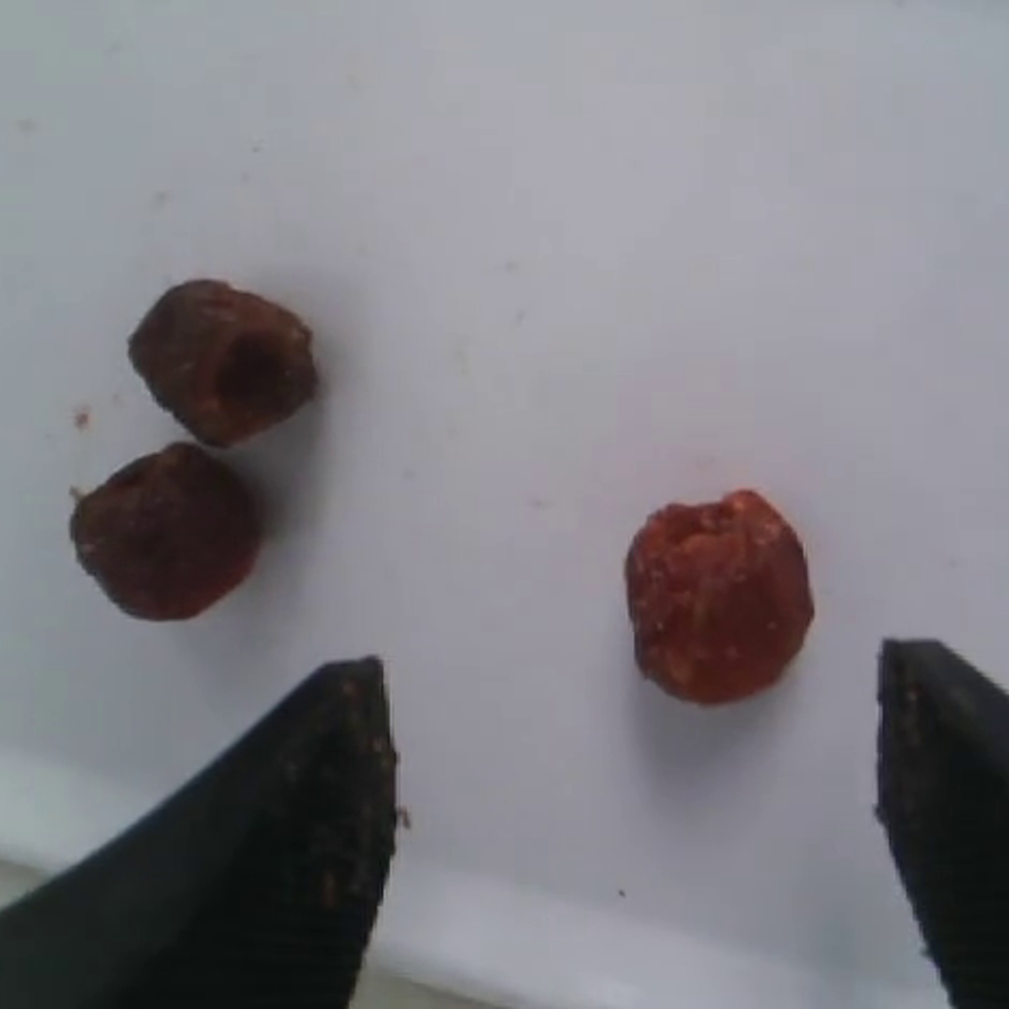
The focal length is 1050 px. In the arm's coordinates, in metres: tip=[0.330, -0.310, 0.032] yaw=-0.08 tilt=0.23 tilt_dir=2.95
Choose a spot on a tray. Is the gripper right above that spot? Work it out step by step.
Tray: pixel (924, 260)
Where the gripper would land: (660, 641)
Error right in the image ≈ 0.030 m
Error up in the image ≈ 0.048 m
Image right, in the arm's axes = (cos(yaw), sin(yaw)) = (cos(-0.08), sin(-0.08)) = (0.997, -0.080)
Image up, in the arm's axes = (-sin(yaw), cos(yaw)) = (0.080, 0.997)
Move = error right × image right + error up × image up = 0.030 × (0.997, -0.080) + 0.048 × (0.080, 0.997) = (0.034, 0.045) m
Target = tip + move = (0.330, -0.310) + (0.034, 0.045) = (0.364, -0.265) m
Length of the move = √(0.034² + 0.045²) = 0.056 m
Lined up (within 0.02 m)? 0.056 ≥ 0.02, so no
